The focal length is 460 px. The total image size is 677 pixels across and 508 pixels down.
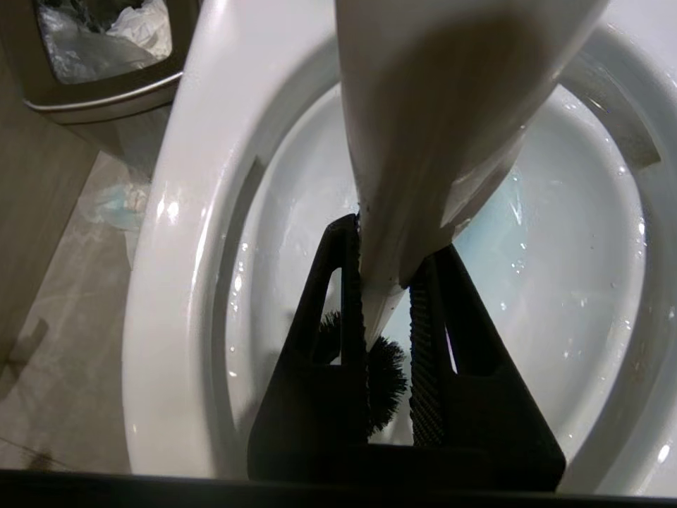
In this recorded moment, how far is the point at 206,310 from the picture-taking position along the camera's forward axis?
0.26 meters

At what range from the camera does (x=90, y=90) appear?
393 millimetres

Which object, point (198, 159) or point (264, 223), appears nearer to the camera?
point (198, 159)

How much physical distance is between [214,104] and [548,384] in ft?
1.00

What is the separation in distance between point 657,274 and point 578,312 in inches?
2.46

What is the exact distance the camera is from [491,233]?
0.42 m

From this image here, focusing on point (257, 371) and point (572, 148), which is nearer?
point (257, 371)

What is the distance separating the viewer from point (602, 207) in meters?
0.34

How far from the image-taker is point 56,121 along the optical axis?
1.329ft

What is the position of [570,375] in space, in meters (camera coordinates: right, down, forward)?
(0.170, 0.088, 0.332)

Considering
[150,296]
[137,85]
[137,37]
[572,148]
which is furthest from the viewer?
[137,37]

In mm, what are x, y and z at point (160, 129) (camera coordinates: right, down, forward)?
(-180, -126, 458)

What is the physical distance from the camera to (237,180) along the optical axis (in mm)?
270

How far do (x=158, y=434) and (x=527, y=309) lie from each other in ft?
0.97

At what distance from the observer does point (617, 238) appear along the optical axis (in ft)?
1.11

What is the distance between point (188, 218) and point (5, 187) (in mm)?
431

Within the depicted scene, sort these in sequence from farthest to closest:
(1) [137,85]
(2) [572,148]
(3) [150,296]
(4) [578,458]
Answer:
(1) [137,85], (2) [572,148], (4) [578,458], (3) [150,296]

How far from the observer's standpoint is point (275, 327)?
34.7cm

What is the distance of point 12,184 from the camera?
1.809 ft

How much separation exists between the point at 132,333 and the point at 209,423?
0.07 m

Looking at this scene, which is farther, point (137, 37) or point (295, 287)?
point (137, 37)

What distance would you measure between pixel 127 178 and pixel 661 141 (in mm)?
657

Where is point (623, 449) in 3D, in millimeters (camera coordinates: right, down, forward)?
(168, 115, 267)
